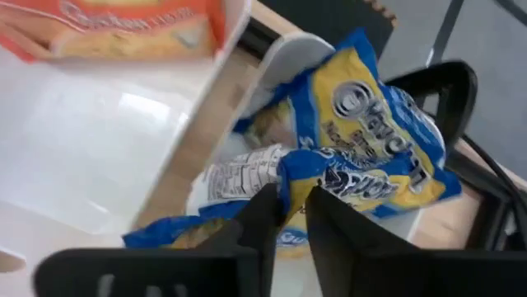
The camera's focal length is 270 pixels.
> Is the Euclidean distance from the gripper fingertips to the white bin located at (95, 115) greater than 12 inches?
no
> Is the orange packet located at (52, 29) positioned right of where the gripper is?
no
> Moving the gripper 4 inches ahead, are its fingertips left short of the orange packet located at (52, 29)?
no
